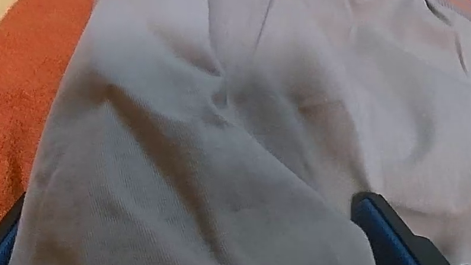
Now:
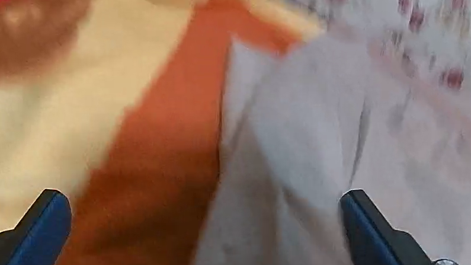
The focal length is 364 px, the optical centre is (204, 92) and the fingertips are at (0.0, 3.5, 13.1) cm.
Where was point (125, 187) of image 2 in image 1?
out of view
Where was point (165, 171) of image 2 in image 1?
[16, 88]
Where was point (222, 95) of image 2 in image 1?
out of view
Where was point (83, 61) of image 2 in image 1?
out of view
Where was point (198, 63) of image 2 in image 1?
out of view
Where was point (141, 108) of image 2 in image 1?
[2, 29]
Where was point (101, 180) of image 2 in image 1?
out of view
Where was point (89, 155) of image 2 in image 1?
out of view
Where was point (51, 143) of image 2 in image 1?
out of view
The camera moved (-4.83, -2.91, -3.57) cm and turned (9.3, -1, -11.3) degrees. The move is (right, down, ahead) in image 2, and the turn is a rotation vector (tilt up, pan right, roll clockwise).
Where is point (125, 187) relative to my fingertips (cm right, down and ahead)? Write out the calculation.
Match in image 1: out of view, so can't triangulate
Depth by eye ≈ 14.1 cm
Right of the camera ≈ -3.2 cm
Down from the camera ≈ 3.8 cm
From the fingertips = (right, down, depth) − fingertips = (-3.2, 3.8, 14.1) − (0.0, 3.5, 13.1) = (-3.2, 0.3, 1.0) cm
Is that point where the fingertips would close? maybe
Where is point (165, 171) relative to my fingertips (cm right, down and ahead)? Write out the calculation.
Match in image 1: (16, 88)
Lens distortion: too large to triangulate
Depth by eye ≈ 15.5 cm
Right of the camera = (x − centre x) × depth / focal length = (165 − 204) × 15.5 / 364 = -1.7 cm
Down from the camera = (y − centre y) × depth / focal length = (171 − 92) × 15.5 / 364 = 3.4 cm
From the fingertips = (right, down, depth) − fingertips = (-1.7, 3.4, 15.5) − (0.0, 3.5, 13.1) = (-1.7, -0.1, 2.4) cm
Is that point where the fingertips would close? no
